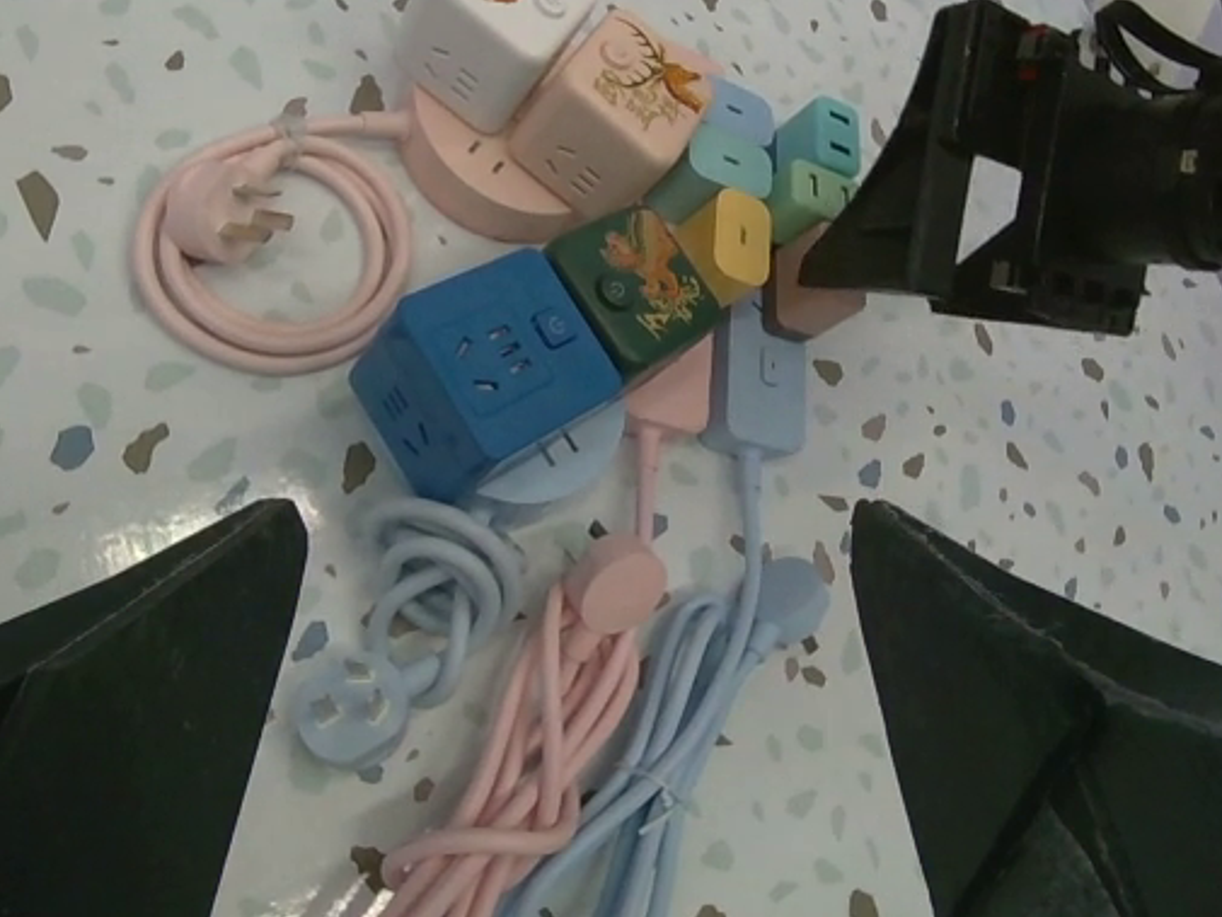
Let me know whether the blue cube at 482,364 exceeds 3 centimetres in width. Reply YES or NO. YES.
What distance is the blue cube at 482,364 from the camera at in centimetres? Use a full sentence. By my estimate, the blue cube at 482,364 is 29.2 centimetres from the camera.
